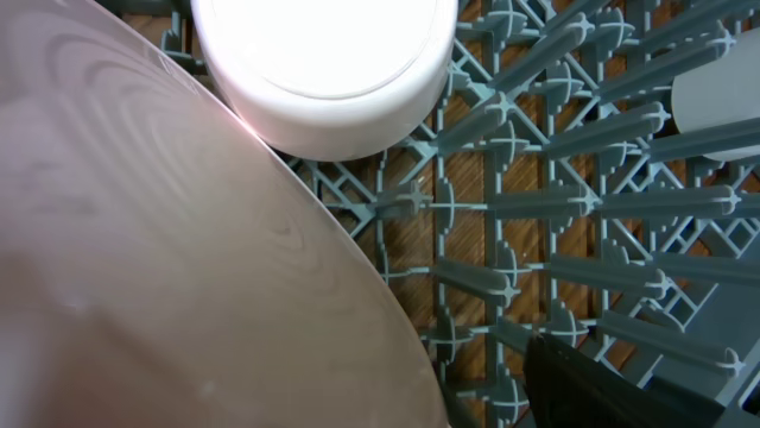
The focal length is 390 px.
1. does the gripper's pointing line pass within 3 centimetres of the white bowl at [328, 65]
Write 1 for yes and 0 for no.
0
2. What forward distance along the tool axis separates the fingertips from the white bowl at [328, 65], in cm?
roughly 7.3 centimetres
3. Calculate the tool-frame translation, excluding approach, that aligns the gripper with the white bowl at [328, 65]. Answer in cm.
left: 1.7 centimetres, up: 6.2 centimetres
